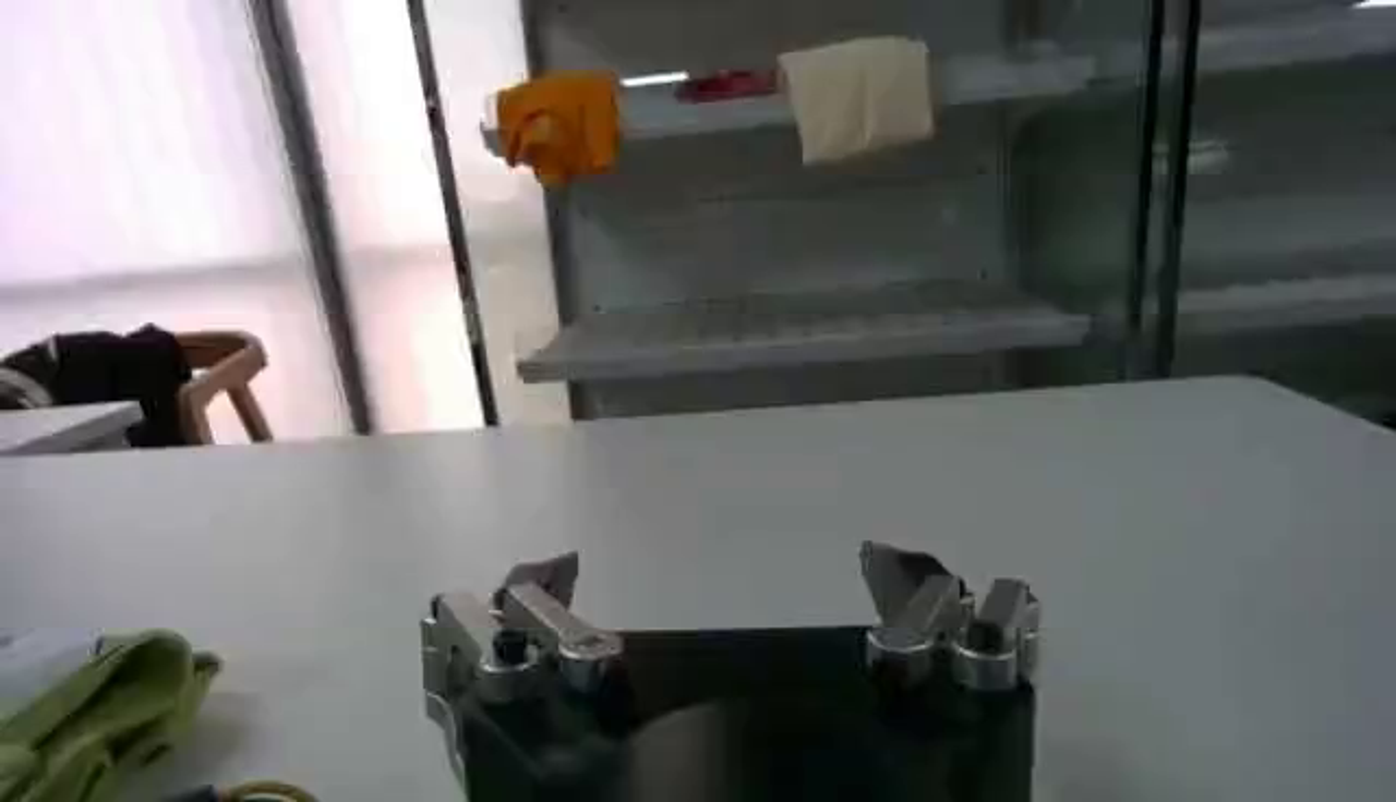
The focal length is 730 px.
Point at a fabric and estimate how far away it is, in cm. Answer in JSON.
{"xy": [860, 79], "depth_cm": 102.3}
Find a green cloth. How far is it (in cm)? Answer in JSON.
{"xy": [114, 713], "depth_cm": 26.9}
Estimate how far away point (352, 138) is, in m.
1.73
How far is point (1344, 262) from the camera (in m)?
1.35
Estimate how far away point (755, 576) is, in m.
0.36
